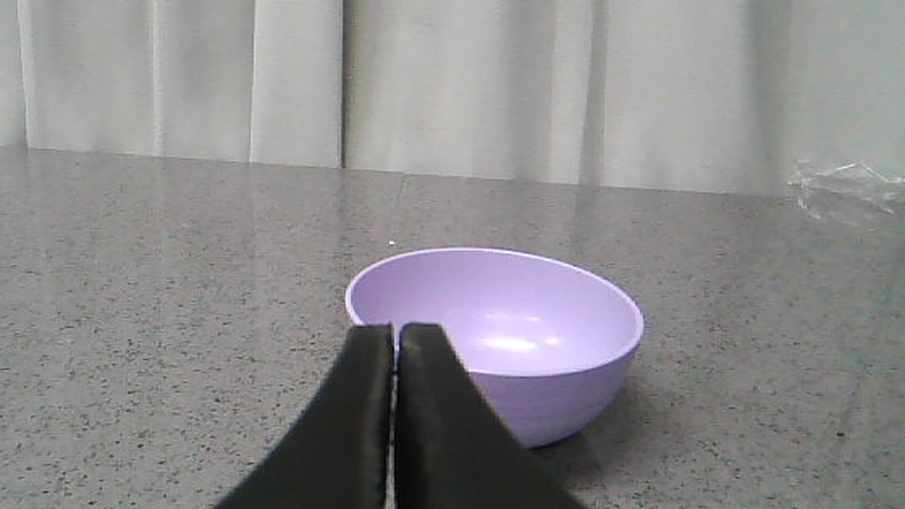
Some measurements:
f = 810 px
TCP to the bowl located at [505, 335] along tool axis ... 0.257 meters
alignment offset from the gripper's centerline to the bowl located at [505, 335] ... right: 0.057 meters, then down: 0.151 meters
